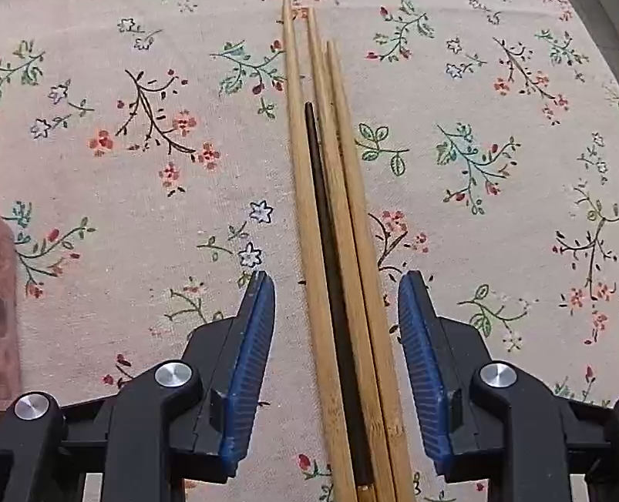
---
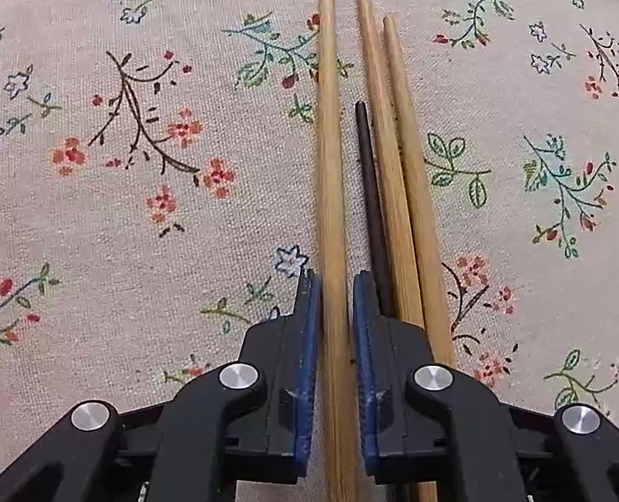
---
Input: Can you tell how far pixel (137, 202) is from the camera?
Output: Approximately 12.6cm
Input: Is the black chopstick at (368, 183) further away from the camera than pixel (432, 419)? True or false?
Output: True
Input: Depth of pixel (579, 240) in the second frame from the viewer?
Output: Approximately 15.1cm
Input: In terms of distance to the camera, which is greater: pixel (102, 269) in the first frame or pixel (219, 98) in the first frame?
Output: Pixel (219, 98) in the first frame
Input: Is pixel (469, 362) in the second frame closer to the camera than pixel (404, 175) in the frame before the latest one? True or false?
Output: True
